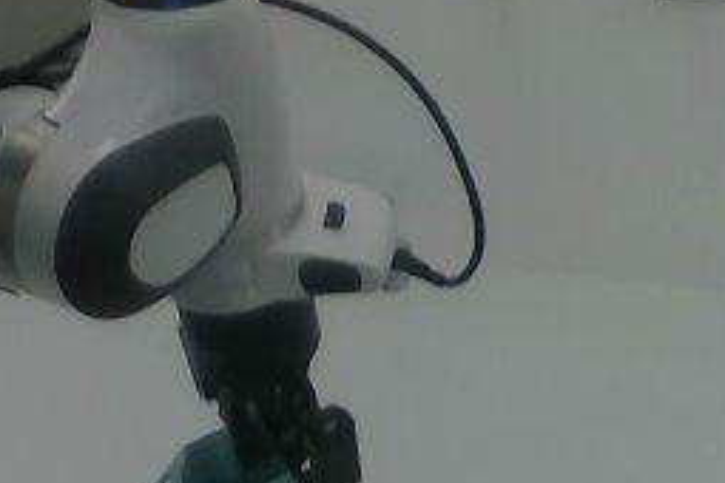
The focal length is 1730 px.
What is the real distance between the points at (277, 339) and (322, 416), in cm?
5.1
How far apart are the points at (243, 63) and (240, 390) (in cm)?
23.9
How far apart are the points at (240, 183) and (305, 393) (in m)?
0.156
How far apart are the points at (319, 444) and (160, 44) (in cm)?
25.1
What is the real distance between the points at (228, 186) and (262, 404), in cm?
18.8
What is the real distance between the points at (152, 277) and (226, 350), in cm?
13.8
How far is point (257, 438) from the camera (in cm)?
105.6
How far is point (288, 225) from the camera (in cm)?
87.8
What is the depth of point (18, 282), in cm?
78.7
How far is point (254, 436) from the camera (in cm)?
105.3
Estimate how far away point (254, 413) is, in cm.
96.4
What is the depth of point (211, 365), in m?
0.931
